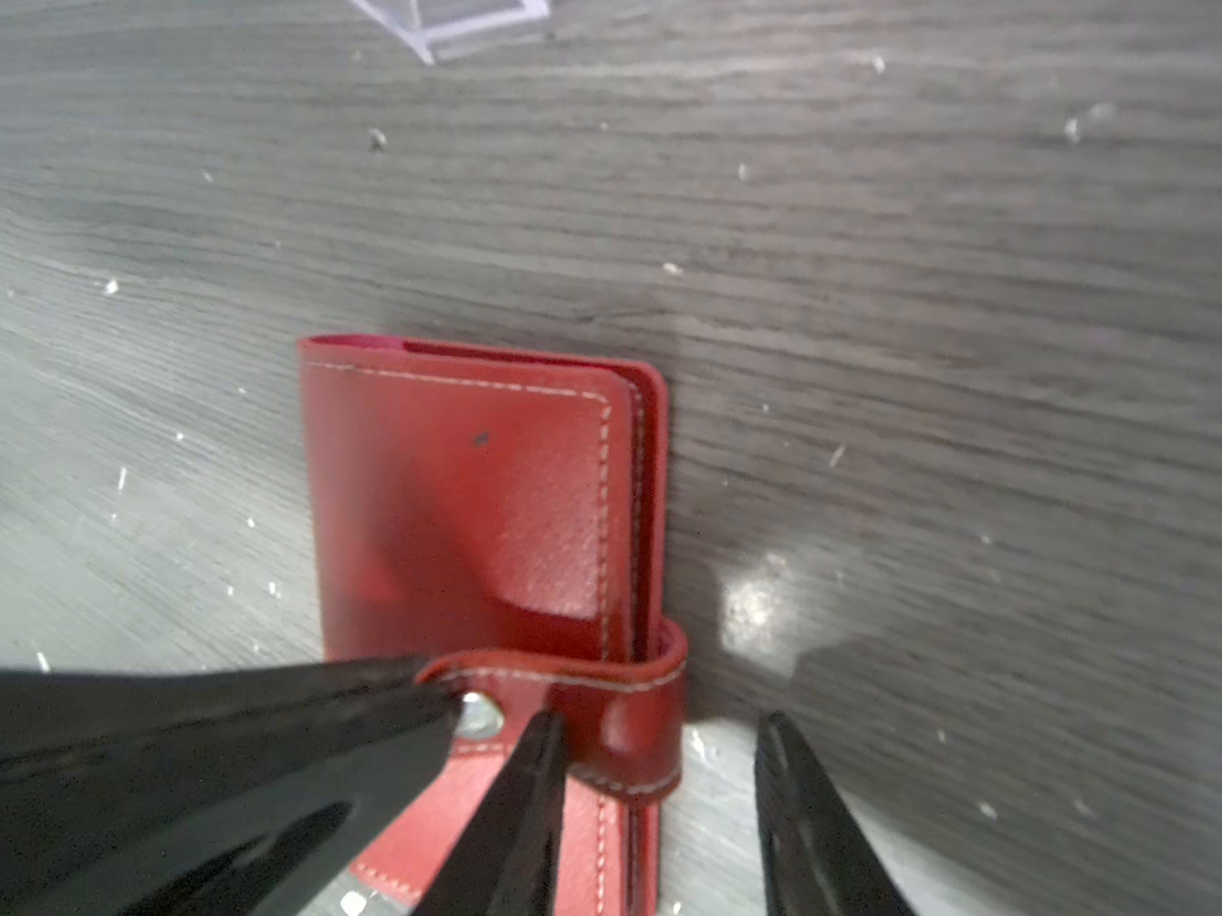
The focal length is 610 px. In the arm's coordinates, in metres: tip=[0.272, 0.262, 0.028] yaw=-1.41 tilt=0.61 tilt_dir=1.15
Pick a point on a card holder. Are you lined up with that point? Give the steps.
Card holder: pixel (489, 460)
Where the gripper would land if it went straight down: (656, 742)
Gap right in the picture ≈ -0.027 m
Gap up in the picture ≈ 0.039 m
Picture right, in the arm's axes = (cos(yaw), sin(yaw)) = (cos(-1.41), sin(-1.41)) = (0.160, -0.987)
Picture up, in the arm's axes = (-sin(yaw), cos(yaw)) = (0.987, 0.160)
Move = gap right × picture right + gap up × picture up = -0.027 × (0.160, -0.987) + 0.039 × (0.987, 0.160) = (0.034, 0.033) m
Goal = tip + move = (0.272, 0.262) + (0.034, 0.033) = (0.306, 0.295) m
Length of the move = √(0.034² + 0.033²) = 0.047 m
Lined up (within 0.02 m)? 0.047 ≥ 0.02, so no
